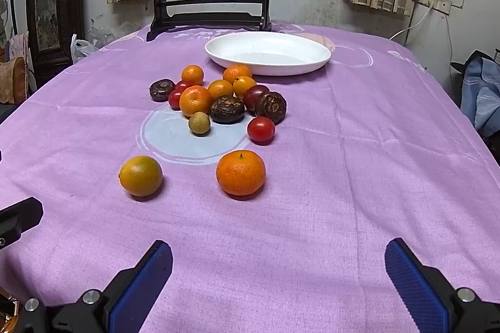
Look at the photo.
closer one? the white oval plate / the cherry tomato at 261,129
Answer: the cherry tomato
Tell me if the cherry tomato at 261,129 is wider than 2 centimetres. True or false?
Answer: true
How long would a straight line from the white oval plate at 270,53 to the small orange at 240,170 be? Use centimeters. Say it as you would aloud.
Answer: forty centimetres
Wider than 7 centimetres? I mean the small orange at 240,170. True or false?
Answer: false
Does the dark wrinkled fruit at 226,110 surpass 2 centimetres in width? True or false?
Answer: true
